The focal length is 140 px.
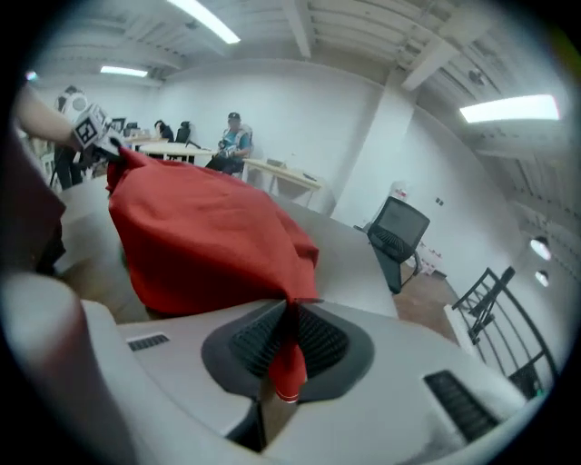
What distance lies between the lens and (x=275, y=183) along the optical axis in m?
2.636

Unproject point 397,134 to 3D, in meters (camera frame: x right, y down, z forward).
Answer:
(1.633, -1.427, 1.526)

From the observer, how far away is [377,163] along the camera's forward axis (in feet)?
6.022

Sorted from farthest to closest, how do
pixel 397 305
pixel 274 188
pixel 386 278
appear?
1. pixel 274 188
2. pixel 397 305
3. pixel 386 278

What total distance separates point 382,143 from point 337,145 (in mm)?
736

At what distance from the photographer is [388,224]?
1212 mm

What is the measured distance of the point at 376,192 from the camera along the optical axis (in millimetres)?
2077

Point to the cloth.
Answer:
(199,236)

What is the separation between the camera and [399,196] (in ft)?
6.187

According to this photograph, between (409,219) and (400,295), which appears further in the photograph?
(400,295)

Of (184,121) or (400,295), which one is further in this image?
(184,121)

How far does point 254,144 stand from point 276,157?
1.685 ft

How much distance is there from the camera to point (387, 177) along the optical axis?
191.0 cm

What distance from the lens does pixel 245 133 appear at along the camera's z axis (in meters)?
1.899

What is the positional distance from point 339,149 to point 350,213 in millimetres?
1145

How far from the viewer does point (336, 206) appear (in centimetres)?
230.4

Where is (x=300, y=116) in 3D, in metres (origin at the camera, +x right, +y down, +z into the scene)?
(0.185, -1.910, 1.961)

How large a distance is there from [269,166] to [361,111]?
1.833 meters
